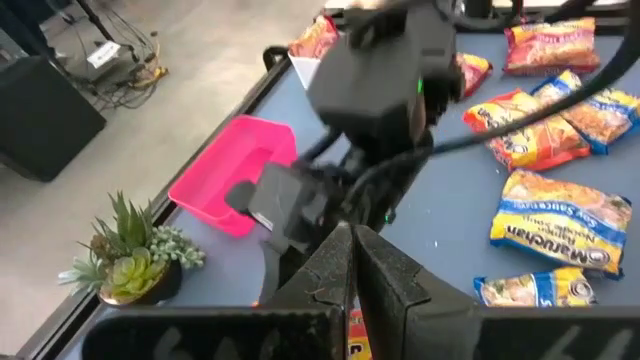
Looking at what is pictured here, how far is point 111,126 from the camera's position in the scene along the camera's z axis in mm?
2379

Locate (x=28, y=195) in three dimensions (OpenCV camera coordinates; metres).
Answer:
(-1.917, 0.081, 2.088)

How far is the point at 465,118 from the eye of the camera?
0.47 metres

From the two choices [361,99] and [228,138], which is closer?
[361,99]

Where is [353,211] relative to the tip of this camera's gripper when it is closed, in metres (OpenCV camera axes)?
(0.008, -0.002, 0.085)

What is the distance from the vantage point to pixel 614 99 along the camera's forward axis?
444 millimetres

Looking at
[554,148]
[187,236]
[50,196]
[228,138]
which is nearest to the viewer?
[554,148]

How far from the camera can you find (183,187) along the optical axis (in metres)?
0.49

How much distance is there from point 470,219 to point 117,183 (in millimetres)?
2101

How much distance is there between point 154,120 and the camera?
2292 millimetres

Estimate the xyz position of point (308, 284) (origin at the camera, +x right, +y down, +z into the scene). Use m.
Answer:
(-0.003, 0.021, 0.066)

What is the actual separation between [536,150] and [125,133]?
2.51 meters

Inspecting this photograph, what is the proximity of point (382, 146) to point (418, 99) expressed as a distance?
0.04 meters

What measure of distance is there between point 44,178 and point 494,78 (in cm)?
257.9

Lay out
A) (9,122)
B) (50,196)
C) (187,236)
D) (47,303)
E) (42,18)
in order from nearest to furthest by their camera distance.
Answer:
(187,236) < (47,303) < (9,122) < (50,196) < (42,18)

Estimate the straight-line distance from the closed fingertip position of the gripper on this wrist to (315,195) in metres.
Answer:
0.07

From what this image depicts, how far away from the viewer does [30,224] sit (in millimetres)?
1904

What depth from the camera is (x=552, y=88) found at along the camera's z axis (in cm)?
48.5

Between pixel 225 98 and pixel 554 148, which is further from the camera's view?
pixel 225 98

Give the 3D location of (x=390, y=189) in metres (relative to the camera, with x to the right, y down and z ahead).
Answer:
(0.047, 0.005, 0.227)

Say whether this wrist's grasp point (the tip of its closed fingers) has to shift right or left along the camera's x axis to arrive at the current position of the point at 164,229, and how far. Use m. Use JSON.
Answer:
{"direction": "left", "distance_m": 0.224}

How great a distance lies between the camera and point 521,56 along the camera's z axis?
0.54m

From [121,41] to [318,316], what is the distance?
13.070 feet

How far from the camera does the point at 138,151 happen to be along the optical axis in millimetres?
2104

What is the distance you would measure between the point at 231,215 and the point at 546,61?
1.793 feet

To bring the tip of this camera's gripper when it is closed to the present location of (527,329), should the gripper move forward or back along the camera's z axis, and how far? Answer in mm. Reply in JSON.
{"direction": "back", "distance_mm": 74}

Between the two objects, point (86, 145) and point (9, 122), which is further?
point (86, 145)
